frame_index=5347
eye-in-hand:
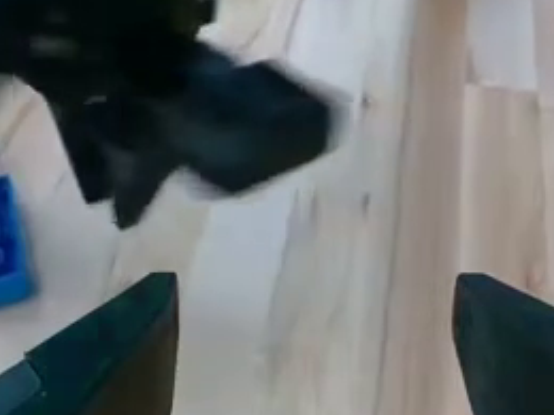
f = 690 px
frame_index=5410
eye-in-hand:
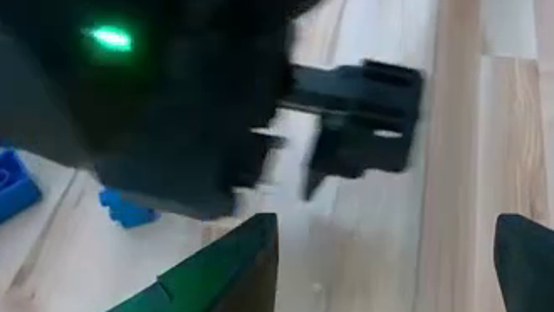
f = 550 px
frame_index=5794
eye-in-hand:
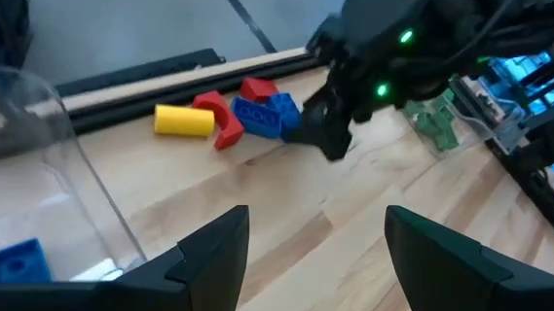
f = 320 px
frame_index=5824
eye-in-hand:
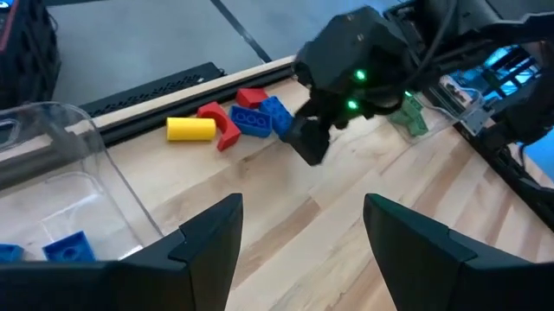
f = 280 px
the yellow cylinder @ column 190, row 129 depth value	36.6 centimeters.
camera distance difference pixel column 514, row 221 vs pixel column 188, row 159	22.1 centimeters.
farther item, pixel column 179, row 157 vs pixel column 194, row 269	Pixel column 179, row 157.
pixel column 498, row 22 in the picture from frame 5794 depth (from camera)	22.9 centimeters.
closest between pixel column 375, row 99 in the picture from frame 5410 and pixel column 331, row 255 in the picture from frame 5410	Pixel column 375, row 99 in the picture from frame 5410.
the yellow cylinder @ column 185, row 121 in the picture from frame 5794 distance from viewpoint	34.5 centimeters.
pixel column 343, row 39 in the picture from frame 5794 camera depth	29.4 centimeters.
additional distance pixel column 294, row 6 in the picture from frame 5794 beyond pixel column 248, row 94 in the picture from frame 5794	169.7 centimeters.
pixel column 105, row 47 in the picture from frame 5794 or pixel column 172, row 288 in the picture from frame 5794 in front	Pixel column 172, row 288 in the picture from frame 5794.
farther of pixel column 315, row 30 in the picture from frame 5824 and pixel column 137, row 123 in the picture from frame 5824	Pixel column 315, row 30 in the picture from frame 5824.
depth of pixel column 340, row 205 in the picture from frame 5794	41.0 centimeters.
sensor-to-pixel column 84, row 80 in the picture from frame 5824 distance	127.0 centimeters.
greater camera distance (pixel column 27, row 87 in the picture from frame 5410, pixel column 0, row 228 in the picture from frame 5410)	Pixel column 0, row 228 in the picture from frame 5410.
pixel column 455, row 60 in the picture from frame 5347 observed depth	43.8 centimeters.
